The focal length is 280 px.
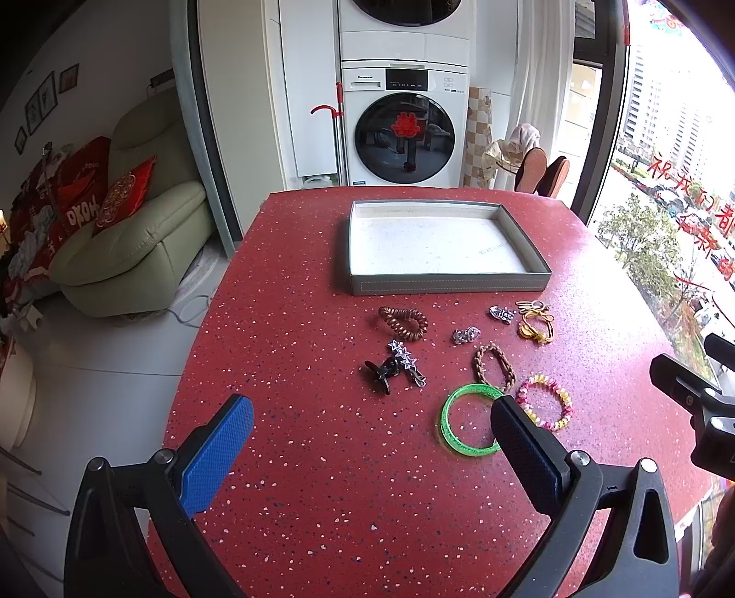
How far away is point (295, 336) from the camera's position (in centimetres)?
32.7

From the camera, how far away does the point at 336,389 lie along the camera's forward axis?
0.917 feet

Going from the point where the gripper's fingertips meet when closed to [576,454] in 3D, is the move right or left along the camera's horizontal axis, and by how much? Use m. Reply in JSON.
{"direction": "right", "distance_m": 0.064}

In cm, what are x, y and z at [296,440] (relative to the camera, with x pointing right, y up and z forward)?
(-7.0, -11.9, 24.4)

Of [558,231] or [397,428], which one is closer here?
[397,428]

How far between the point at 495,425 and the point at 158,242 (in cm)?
108.1

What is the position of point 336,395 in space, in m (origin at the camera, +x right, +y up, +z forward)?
(-0.034, -0.081, 0.275)

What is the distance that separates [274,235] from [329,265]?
149mm

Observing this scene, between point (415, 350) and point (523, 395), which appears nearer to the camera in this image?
point (523, 395)

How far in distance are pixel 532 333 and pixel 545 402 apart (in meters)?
0.09

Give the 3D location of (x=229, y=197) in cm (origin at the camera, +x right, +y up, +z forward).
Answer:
(-62.3, 51.8, 106.8)

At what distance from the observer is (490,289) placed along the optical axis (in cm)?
36.2

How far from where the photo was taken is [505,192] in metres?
0.59

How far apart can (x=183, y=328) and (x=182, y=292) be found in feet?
0.80

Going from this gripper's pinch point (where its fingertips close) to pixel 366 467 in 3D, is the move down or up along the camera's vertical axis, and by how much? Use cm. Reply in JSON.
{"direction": "down", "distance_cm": 10.1}

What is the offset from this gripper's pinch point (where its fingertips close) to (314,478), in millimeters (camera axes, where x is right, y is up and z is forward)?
(-50, -111, 89)

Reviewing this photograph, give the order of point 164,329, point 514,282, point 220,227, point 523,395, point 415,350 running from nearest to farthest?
1. point 523,395
2. point 415,350
3. point 514,282
4. point 164,329
5. point 220,227

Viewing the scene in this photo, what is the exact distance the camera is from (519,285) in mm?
358

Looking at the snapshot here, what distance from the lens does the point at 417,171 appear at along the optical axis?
1299mm

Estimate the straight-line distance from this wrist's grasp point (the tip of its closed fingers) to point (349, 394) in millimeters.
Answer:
154

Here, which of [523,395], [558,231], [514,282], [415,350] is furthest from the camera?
[558,231]

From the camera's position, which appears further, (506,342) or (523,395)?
(506,342)

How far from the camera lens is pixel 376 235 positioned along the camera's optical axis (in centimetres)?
45.6

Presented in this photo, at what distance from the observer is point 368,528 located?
0.618 ft

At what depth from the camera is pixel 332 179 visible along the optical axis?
4.421ft

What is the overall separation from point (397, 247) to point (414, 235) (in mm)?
46

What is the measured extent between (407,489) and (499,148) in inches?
50.73
